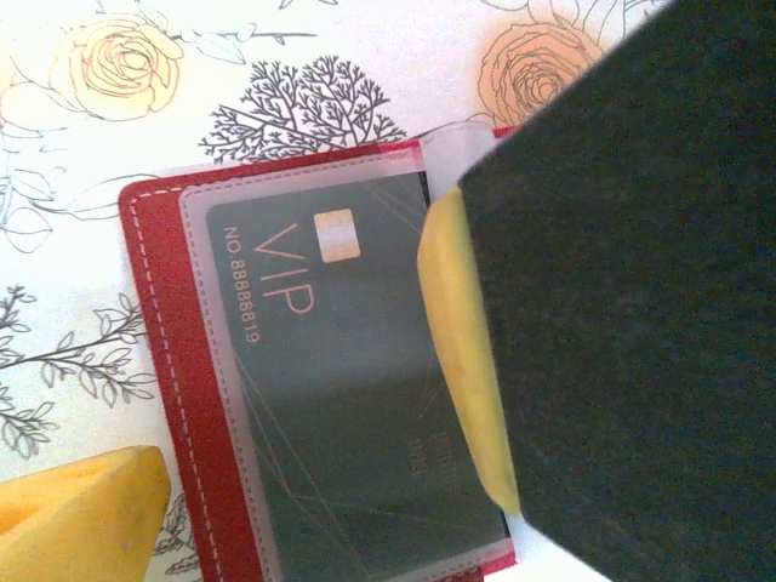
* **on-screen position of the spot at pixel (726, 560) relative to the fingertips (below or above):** Below.
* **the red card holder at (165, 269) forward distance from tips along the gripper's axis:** 22 millimeters.
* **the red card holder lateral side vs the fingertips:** Left.
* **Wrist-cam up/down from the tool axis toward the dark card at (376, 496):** Down.
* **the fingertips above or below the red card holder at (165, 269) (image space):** Below.
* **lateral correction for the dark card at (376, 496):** 5 millimeters left.
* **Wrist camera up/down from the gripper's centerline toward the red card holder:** Up.
